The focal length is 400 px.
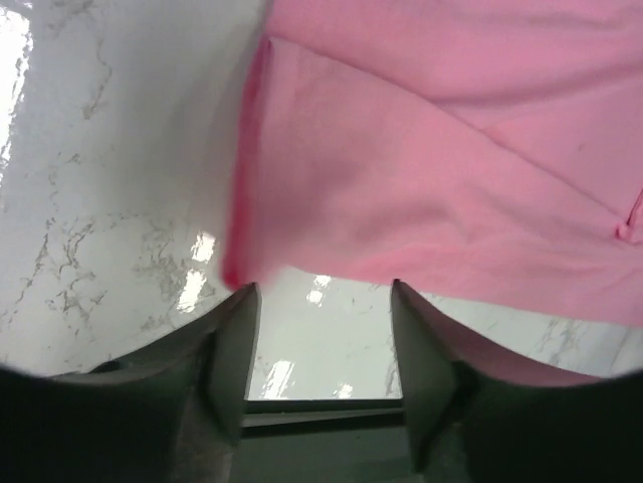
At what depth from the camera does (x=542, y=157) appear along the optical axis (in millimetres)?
285

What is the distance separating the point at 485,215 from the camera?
281mm

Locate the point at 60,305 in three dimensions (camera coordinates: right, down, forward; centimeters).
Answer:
(-11.8, 2.8, 17.2)

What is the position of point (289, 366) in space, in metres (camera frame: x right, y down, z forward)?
(-0.024, 0.080, 0.253)

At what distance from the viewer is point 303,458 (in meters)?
0.298

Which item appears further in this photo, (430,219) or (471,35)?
(430,219)

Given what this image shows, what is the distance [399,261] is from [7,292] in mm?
205

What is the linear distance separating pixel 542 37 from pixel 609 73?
0.085 m

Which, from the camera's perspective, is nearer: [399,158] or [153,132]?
[153,132]

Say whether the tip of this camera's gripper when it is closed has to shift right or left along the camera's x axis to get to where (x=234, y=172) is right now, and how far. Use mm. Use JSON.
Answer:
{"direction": "left", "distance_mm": 42}

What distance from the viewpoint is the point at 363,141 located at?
21.0 centimetres

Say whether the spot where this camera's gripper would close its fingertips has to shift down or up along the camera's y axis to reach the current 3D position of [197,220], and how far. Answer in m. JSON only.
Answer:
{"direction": "up", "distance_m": 0.029}

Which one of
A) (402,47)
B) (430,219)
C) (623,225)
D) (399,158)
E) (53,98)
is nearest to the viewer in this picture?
(53,98)

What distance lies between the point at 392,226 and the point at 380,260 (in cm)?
2.3

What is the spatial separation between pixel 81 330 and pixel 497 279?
29.0 cm

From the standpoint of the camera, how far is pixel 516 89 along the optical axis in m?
0.247

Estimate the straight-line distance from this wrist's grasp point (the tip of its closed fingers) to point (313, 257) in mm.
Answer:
77

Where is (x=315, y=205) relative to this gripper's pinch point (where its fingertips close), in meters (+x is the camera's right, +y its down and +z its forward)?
(-0.004, -0.039, 0.063)

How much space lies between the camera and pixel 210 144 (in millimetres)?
175

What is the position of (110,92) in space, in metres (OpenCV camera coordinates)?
(-0.083, -0.058, 0.150)

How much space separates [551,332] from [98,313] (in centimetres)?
41.2

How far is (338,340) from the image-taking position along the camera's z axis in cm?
26.4

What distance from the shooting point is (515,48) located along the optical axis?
0.765 ft

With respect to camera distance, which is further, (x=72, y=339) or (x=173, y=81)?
(x=72, y=339)

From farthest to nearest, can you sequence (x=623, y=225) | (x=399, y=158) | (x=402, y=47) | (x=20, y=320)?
(x=623, y=225), (x=399, y=158), (x=402, y=47), (x=20, y=320)

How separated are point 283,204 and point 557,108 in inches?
8.19

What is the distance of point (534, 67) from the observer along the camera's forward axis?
0.247 m
